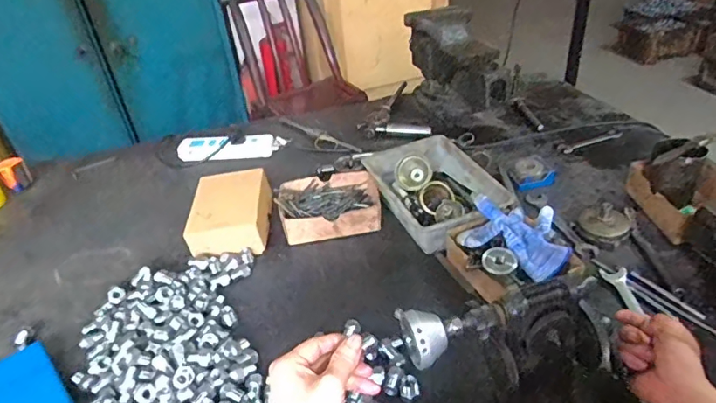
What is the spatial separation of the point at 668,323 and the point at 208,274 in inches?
24.47

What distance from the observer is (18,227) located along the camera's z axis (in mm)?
966

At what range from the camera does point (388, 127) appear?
1141 millimetres

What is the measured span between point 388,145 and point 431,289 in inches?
17.70

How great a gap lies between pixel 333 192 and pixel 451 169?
229 mm

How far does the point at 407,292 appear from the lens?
75.6 cm

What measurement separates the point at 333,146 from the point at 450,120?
28.3 centimetres

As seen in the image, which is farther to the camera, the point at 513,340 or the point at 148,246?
the point at 148,246

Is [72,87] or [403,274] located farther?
[72,87]

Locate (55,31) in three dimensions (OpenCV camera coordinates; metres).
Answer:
(-1.218, -0.682, 2.060)

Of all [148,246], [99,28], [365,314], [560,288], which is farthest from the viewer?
[99,28]

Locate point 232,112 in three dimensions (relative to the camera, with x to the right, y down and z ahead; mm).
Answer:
(-587, -417, 2371)

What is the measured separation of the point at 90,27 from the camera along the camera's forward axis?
2.053 meters

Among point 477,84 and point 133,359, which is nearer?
point 133,359

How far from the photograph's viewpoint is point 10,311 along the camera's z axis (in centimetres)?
76.6

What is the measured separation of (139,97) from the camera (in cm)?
223.5

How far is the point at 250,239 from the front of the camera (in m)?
0.813

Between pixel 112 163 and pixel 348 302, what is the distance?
655mm

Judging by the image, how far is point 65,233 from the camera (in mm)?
910

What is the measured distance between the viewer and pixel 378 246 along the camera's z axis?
830mm

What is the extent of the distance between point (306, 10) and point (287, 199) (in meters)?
1.495

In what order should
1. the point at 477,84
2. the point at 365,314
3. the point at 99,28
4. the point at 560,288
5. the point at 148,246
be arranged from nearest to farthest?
the point at 560,288
the point at 365,314
the point at 148,246
the point at 477,84
the point at 99,28

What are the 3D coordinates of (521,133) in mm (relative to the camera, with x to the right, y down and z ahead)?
(358, -148, 1089)
